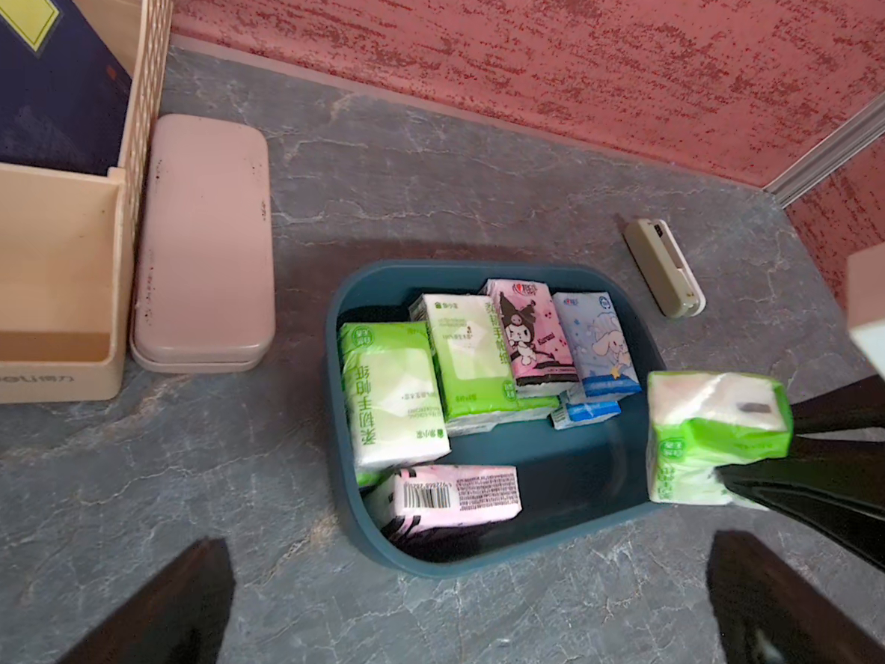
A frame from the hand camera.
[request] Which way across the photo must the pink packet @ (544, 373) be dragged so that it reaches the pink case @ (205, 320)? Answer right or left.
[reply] left
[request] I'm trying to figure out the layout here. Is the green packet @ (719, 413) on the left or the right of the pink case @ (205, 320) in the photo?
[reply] right
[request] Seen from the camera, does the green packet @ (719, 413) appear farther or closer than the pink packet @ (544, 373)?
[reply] closer
